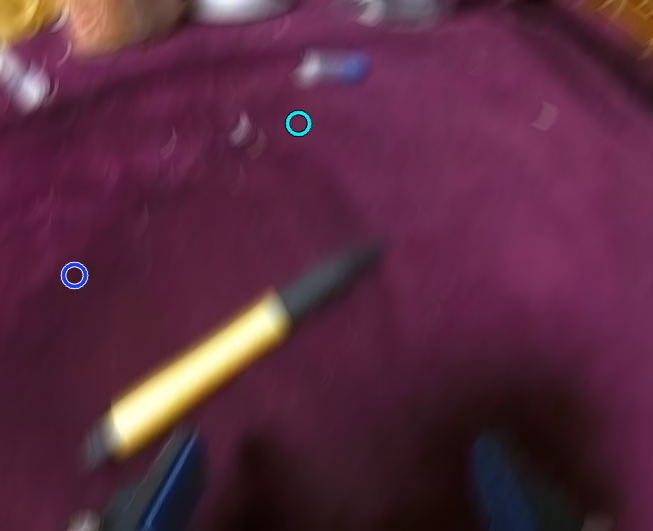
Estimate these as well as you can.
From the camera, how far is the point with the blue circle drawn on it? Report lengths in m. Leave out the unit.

0.167

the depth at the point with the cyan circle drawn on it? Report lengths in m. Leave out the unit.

0.217

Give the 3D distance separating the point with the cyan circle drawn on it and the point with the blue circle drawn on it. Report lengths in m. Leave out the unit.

0.122

